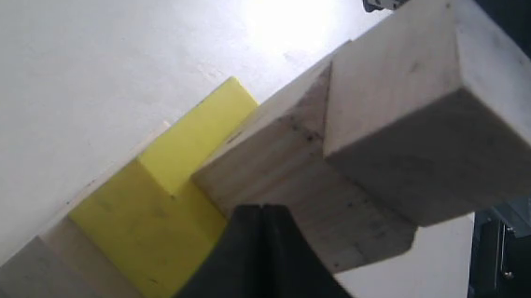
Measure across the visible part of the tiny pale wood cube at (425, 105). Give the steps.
Actual size ≈ 5.3 cm
Endpoints: (371, 31), (496, 203)
Apparent size = √((496 − 371)² + (203 − 31)²) = 213 px
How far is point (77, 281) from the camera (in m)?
0.176
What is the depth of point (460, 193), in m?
0.108
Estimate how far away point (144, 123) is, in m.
0.315
